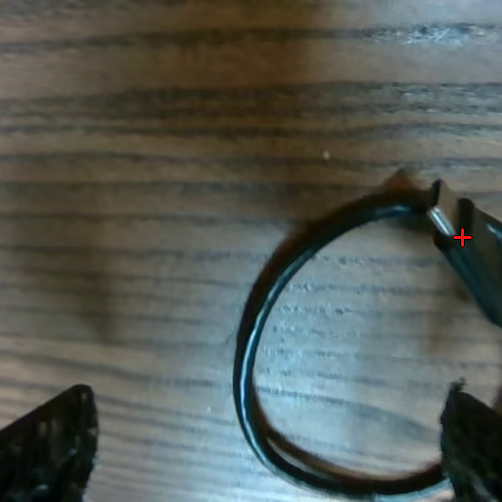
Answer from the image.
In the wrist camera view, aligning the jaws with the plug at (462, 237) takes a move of 0.033 m to the right and 0.040 m up.
